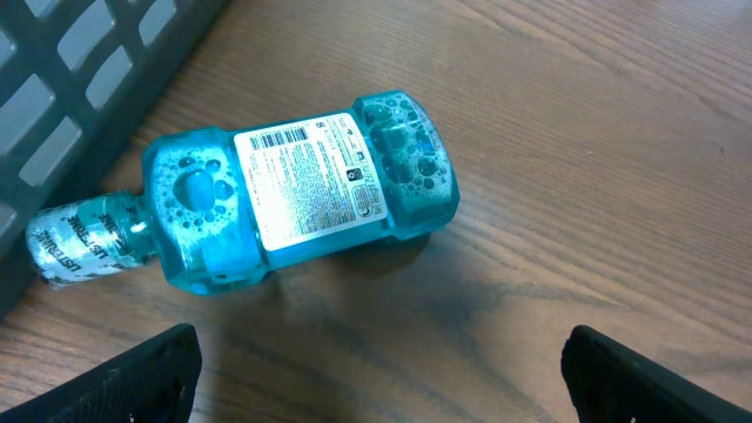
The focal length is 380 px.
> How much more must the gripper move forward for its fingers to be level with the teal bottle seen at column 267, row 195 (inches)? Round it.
3
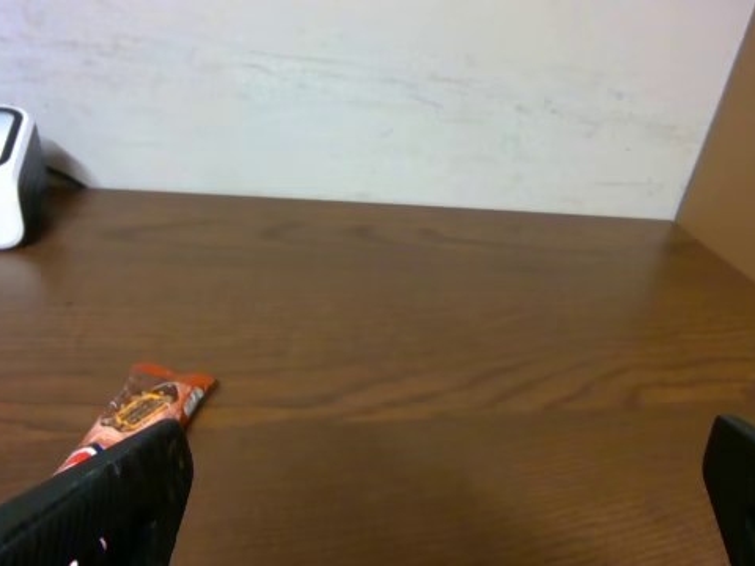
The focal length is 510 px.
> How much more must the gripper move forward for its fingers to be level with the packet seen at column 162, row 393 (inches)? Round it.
7
